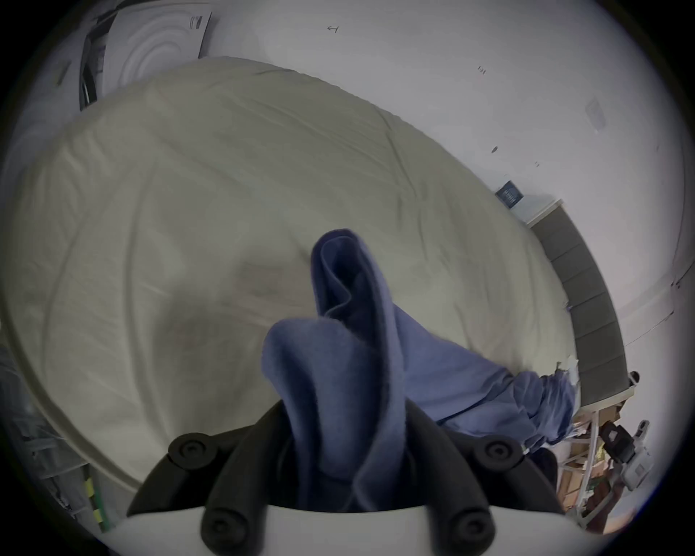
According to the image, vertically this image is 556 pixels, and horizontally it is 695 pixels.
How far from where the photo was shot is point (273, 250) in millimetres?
164

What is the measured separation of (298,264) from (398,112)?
99.3 centimetres

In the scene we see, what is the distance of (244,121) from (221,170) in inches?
5.44

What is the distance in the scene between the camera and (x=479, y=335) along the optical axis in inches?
9.46

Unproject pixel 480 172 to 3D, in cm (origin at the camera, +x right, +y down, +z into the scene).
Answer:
(74.1, -59.5, 89.7)

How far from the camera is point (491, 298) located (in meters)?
0.296

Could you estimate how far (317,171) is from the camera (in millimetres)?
236

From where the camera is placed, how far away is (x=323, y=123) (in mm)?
319

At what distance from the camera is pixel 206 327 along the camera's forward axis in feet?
0.383

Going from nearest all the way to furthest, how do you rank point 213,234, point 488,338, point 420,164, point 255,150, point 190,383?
point 190,383 → point 213,234 → point 255,150 → point 488,338 → point 420,164

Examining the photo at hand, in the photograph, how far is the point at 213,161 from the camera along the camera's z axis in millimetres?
172

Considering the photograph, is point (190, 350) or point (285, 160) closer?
point (190, 350)

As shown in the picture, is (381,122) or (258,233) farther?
(381,122)

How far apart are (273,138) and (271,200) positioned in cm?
13.1

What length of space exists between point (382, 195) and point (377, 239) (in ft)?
0.291

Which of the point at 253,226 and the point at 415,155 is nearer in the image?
the point at 253,226

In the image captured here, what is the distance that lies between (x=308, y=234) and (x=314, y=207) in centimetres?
3.8

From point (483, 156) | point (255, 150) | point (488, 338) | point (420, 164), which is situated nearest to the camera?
point (255, 150)

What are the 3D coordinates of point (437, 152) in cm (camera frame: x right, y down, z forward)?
(33.0, -46.2, 61.8)

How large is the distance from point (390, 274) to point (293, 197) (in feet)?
0.426

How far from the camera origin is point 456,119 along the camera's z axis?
69.9 cm

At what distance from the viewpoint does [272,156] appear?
214mm

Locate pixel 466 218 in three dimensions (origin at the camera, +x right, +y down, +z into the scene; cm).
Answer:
(25.9, -13.3, 39.2)
